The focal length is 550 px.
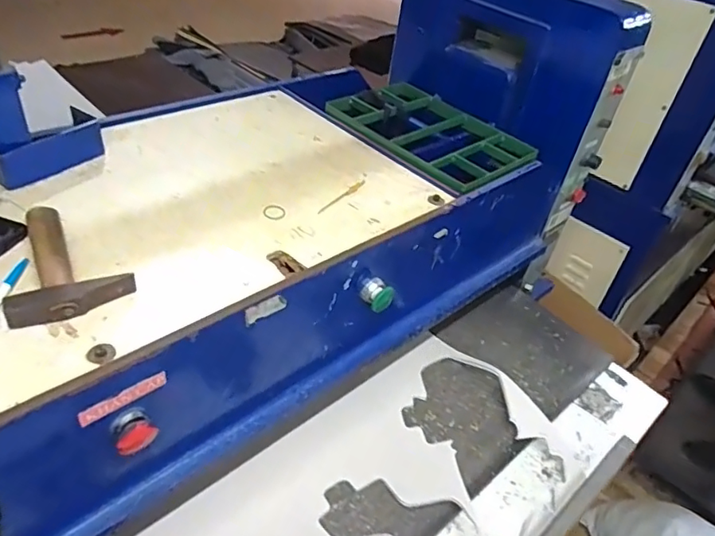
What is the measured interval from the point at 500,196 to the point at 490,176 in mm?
39

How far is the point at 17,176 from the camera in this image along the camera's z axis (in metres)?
0.66

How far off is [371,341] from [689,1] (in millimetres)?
1145

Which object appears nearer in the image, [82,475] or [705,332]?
[82,475]

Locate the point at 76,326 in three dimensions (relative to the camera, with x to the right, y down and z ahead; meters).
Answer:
(-0.263, 0.055, 0.511)

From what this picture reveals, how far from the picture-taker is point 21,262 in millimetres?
565

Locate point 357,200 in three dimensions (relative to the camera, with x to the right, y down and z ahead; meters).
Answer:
(-0.001, -0.092, 0.740)

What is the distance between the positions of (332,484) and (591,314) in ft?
3.79

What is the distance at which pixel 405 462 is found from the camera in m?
0.77

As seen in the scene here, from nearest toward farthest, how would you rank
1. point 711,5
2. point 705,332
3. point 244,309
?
point 244,309 → point 711,5 → point 705,332

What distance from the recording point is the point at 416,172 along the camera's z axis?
80.9cm

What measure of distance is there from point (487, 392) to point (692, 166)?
946 mm

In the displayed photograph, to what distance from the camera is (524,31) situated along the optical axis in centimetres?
94.8

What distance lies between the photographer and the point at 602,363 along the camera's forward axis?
3.219ft

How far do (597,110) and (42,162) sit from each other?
0.83 meters

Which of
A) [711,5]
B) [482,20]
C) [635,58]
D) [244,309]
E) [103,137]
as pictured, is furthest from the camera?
[711,5]

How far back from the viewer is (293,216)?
69.4 centimetres

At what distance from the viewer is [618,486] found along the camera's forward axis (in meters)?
1.84

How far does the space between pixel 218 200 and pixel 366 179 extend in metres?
0.21

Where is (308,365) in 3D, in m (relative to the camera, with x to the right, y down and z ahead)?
(-0.064, 0.127, 0.713)

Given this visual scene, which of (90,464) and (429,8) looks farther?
(429,8)

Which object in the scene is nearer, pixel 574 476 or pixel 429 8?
pixel 574 476

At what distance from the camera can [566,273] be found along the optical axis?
1.69 m
